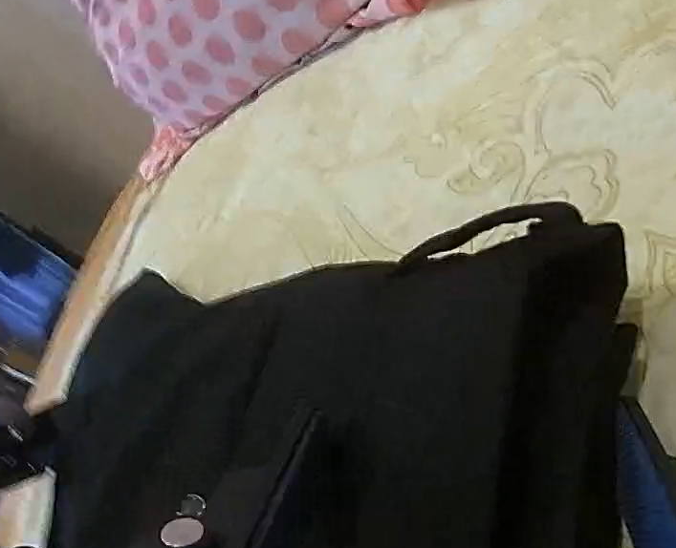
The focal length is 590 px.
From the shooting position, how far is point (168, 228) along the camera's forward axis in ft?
1.47

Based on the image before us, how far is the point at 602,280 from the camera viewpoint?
11.7 centimetres

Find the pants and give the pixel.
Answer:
(391, 410)

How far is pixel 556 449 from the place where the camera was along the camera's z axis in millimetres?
102

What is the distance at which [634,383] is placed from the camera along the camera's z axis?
111 mm

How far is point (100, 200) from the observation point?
1084mm

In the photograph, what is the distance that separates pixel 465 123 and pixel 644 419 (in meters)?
0.14

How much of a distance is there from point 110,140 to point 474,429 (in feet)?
3.01

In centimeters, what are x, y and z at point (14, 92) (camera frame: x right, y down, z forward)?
(-56.8, -29.7, 86.5)

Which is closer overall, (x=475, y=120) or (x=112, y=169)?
(x=475, y=120)

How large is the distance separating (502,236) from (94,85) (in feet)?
2.57

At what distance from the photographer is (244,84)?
449 millimetres

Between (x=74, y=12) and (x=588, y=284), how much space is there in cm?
76.3

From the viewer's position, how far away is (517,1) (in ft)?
0.76

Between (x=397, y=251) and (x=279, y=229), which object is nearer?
(x=397, y=251)

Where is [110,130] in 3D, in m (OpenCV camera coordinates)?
(-0.369, -0.220, 0.869)

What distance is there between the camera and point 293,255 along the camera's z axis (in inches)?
10.28

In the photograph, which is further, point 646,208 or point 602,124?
point 602,124
